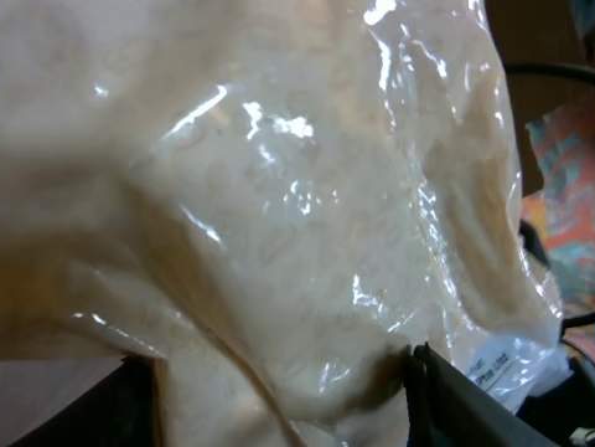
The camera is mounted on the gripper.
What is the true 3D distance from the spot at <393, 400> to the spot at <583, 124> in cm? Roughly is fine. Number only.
269
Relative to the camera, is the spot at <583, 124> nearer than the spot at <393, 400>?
nope
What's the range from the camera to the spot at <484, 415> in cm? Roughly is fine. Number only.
6
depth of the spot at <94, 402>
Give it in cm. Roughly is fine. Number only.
7
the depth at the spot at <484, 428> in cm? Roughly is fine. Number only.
6
